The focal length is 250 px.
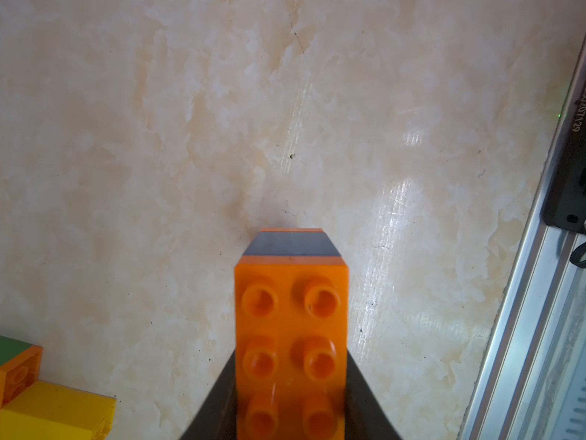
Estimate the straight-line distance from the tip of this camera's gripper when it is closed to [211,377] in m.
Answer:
0.190

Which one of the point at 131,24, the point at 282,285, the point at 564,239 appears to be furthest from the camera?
the point at 564,239

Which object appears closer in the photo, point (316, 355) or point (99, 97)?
point (316, 355)

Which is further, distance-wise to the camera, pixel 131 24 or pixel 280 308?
pixel 131 24

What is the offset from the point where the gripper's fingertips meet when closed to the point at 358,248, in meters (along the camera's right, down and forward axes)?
(0.061, -0.024, 0.133)

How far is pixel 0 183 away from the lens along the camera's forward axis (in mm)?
213

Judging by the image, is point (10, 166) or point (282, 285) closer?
point (282, 285)

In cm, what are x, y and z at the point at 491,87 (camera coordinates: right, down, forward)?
(17.4, -10.9, 21.5)

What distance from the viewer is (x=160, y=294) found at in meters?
0.229

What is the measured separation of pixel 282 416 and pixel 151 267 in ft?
0.659

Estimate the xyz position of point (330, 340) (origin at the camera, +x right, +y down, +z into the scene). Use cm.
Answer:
(1.1, 3.2, 7.1)

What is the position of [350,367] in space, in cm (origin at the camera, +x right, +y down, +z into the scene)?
(1.8, 4.4, 8.0)

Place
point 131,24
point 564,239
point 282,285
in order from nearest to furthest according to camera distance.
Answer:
point 282,285 < point 131,24 < point 564,239

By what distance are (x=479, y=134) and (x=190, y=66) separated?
10.19 inches

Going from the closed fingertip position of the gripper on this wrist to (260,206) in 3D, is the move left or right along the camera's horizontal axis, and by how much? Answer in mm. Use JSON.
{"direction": "left", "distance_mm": 29}

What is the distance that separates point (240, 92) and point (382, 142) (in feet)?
0.428

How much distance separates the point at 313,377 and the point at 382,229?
0.591ft

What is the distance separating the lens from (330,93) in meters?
0.212

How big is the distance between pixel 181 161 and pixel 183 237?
64mm

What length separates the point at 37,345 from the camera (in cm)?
23.2

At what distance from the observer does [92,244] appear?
0.222 m

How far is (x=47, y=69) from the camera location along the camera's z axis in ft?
0.665

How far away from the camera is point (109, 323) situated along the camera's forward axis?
231 millimetres

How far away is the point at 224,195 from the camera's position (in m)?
0.220

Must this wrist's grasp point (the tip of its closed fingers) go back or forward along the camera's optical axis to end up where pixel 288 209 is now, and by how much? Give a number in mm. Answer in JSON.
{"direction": "forward", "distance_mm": 127}

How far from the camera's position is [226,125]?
0.212 metres

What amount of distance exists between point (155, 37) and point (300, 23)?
0.404 ft
